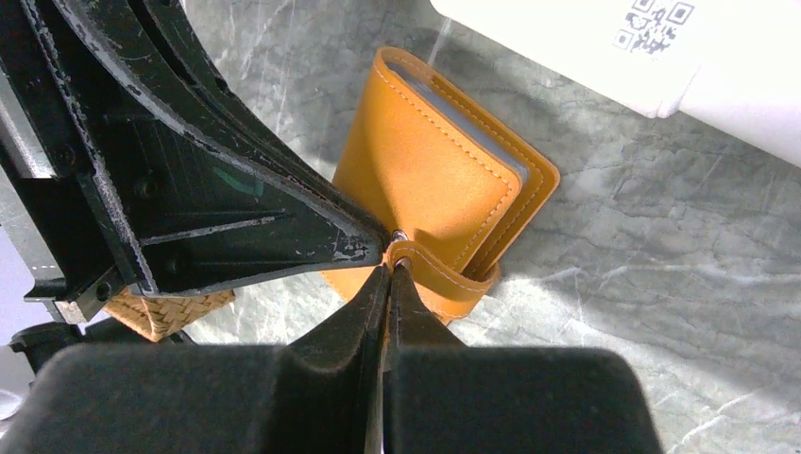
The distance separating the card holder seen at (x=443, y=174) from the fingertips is 43 mm.
